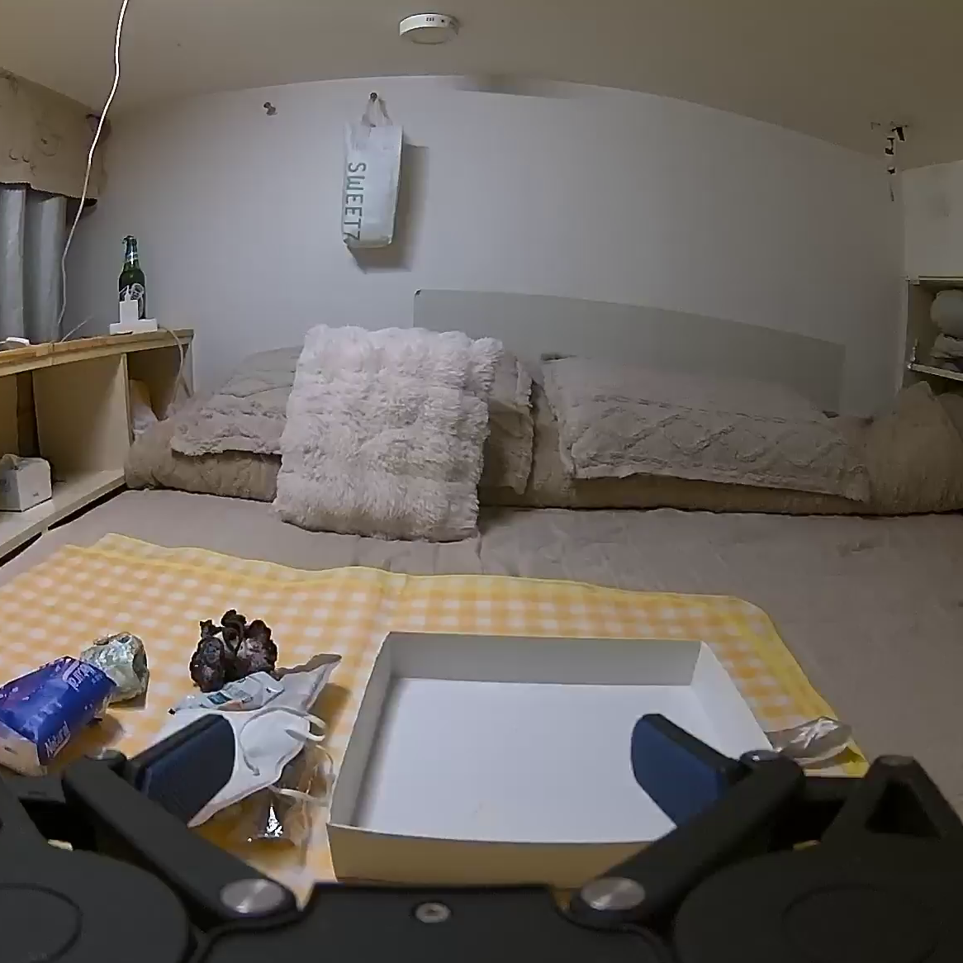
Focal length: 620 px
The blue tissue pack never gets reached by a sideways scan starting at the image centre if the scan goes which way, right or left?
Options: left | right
right
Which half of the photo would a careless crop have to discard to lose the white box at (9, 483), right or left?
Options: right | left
left
